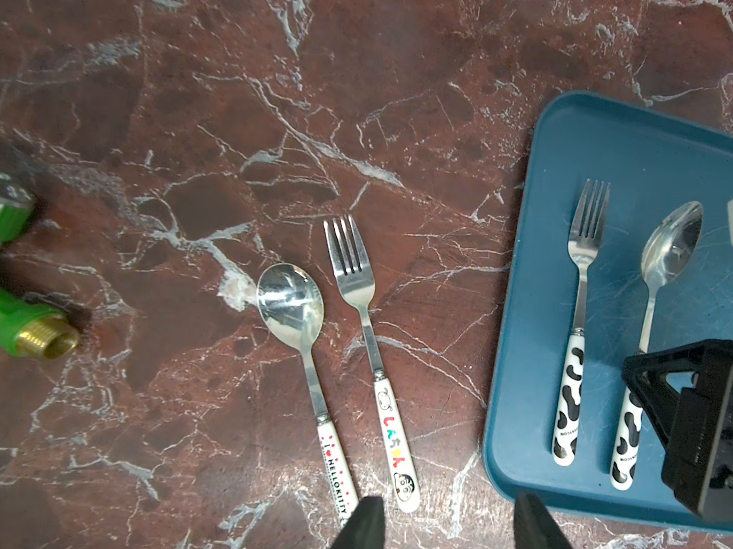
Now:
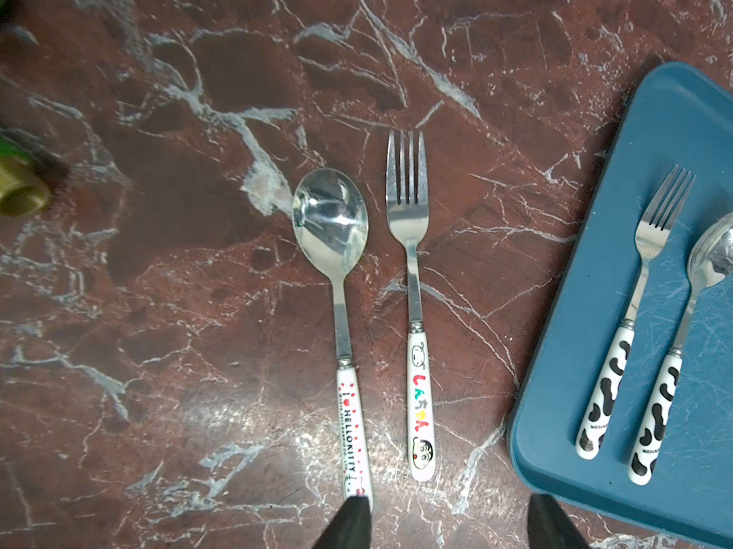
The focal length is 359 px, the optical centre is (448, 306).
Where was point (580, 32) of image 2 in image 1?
[478, 91]
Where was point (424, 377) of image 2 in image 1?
[393, 418]
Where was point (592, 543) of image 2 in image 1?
[595, 547]
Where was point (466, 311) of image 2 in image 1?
[424, 351]
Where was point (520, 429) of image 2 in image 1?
[495, 448]
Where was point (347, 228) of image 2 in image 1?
[300, 308]
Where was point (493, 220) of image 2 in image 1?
[432, 267]
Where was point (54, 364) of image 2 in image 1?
[98, 464]
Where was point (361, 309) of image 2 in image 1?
[331, 370]
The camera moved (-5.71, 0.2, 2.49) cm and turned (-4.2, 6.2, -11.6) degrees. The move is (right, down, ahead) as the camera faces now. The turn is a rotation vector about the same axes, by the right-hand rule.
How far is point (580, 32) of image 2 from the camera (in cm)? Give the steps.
In image 1: (478, 91)
Lens distortion: small, but non-square pixels can throw off triangulation
Estimated depth: about 22.0 cm
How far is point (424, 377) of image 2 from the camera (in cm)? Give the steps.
In image 1: (393, 418)
Lens distortion: small
Corrected for the turn = (393, 418) rotated by (4.2, -6.2, 11.6) degrees = (335, 375)
Disparity in x = 335 - 424 = -89 px
Pixels from centre = 335 - 448 = -113 px
Depth = (focal length * move right - pixels from centre * move ahead) / disparity = (359 * (-5.71) - (-113) * 2.49) / (-89) = (-2049.89 - (-281.37)) / (-89) = -1768.52 / (-89) = 19.9 cm
